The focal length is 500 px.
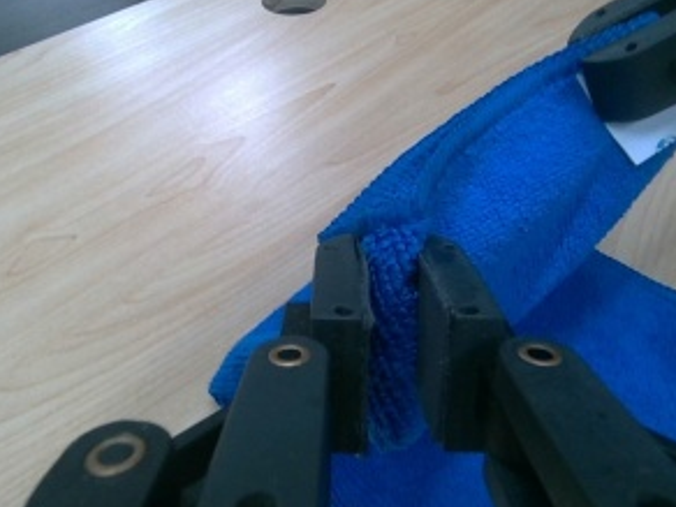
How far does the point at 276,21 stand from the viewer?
359mm

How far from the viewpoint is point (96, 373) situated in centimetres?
18.6

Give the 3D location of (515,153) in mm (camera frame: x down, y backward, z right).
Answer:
(-24, -118, 42)

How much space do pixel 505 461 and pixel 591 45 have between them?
0.120 metres

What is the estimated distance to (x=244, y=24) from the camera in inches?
14.06

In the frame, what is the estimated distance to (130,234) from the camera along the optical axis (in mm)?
230

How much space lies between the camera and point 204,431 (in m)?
0.065

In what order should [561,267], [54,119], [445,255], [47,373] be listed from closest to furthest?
[445,255] → [561,267] → [47,373] → [54,119]

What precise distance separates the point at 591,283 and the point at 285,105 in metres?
0.188

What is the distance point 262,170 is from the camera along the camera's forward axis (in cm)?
25.8

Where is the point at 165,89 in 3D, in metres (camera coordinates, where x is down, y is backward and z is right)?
(-0.101, -0.305, -0.106)

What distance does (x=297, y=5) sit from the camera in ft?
1.232

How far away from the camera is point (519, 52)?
330mm

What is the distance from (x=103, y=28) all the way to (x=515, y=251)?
359 mm

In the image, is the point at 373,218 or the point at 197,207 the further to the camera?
the point at 197,207

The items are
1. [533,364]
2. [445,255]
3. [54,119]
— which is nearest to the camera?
[533,364]

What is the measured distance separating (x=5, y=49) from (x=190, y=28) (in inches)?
57.81

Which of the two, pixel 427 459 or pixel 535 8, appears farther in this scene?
pixel 535 8

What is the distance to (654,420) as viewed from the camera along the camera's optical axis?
172 mm

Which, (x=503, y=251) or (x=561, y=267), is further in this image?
(x=561, y=267)

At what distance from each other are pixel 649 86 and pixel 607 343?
10.1 centimetres

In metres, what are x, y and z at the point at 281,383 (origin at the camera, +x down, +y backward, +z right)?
(0.016, -0.063, -0.007)

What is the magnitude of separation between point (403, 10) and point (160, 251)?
0.264 m
